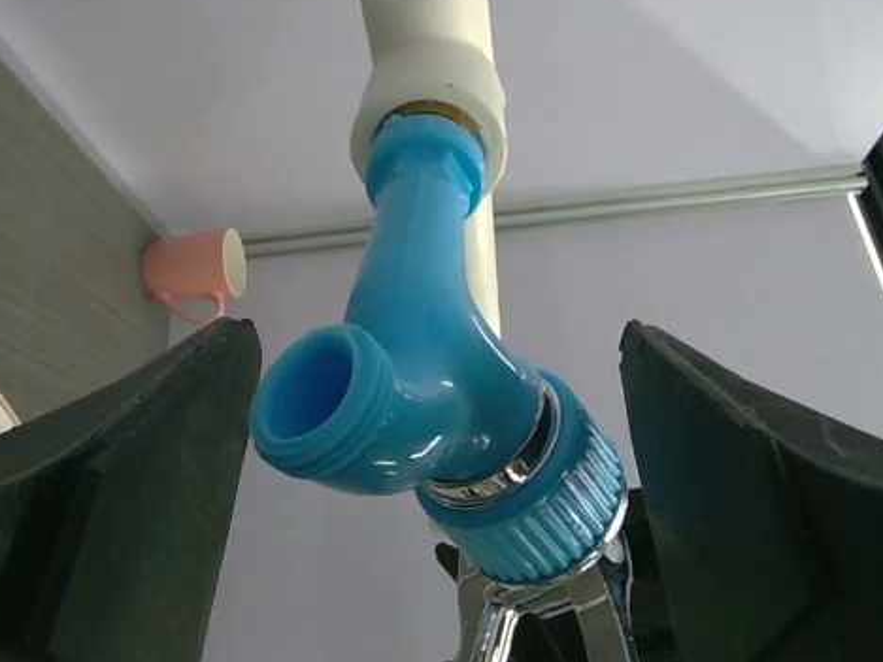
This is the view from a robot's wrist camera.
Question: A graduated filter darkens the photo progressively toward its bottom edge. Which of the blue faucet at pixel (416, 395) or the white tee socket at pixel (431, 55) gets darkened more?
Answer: the blue faucet

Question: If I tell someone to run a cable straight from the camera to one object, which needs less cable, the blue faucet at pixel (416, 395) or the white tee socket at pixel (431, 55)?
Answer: the blue faucet

